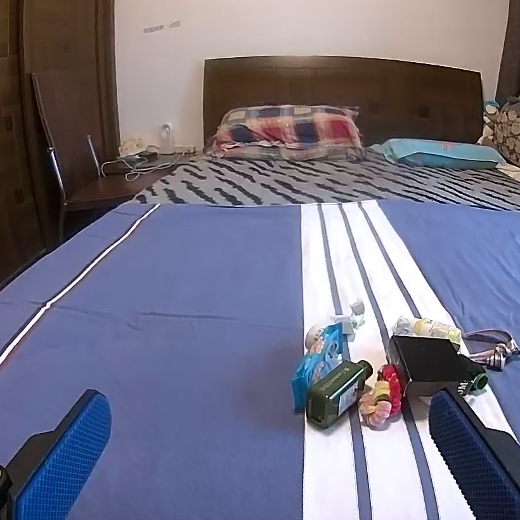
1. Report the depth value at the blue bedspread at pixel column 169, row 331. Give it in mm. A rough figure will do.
488 mm
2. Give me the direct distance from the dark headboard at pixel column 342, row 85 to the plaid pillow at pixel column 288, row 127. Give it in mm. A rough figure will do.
474 mm
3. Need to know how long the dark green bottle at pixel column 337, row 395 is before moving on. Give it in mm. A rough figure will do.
80 mm
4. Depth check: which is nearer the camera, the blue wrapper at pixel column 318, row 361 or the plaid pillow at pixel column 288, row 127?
the blue wrapper
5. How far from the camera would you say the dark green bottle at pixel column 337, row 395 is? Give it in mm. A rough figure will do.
333 mm
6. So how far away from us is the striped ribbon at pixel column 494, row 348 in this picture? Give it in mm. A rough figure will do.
425 mm
